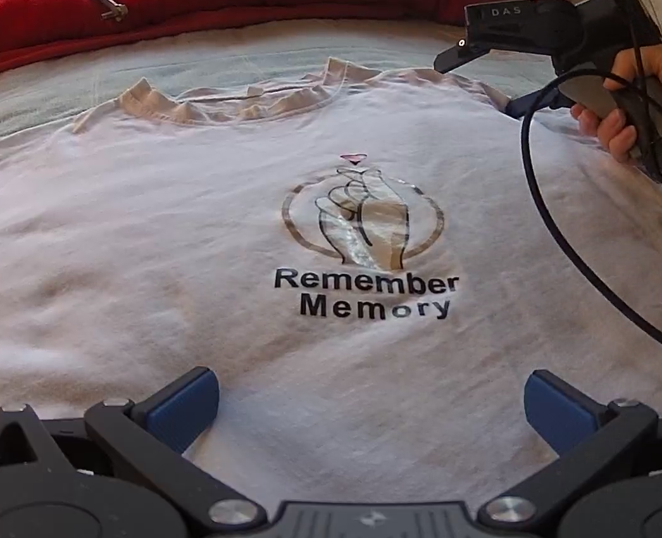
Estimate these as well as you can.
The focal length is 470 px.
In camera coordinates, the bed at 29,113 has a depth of 13.7 in.
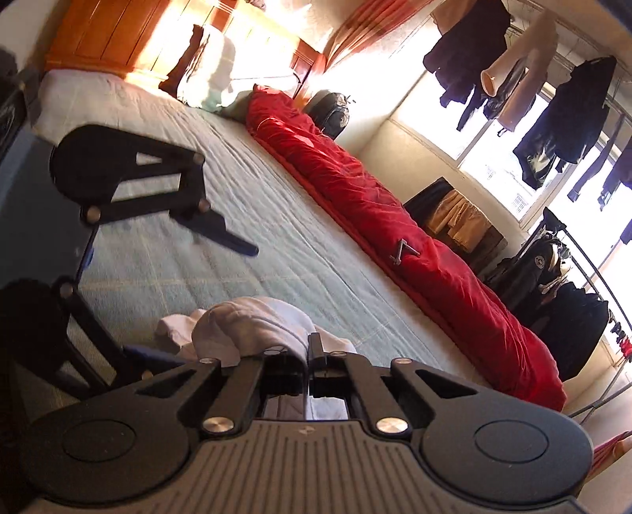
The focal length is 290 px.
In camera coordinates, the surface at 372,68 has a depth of 73.4 in.
